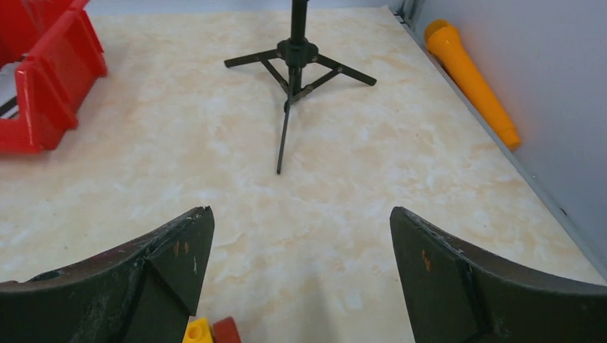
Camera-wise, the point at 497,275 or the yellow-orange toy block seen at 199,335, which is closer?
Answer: The point at 497,275
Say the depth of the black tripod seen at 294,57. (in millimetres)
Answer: 320 mm
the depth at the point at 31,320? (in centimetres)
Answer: 5.2 cm
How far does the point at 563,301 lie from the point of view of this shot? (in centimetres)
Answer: 4.9 cm
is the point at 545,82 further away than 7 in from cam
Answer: Yes
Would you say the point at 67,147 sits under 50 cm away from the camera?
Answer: Yes
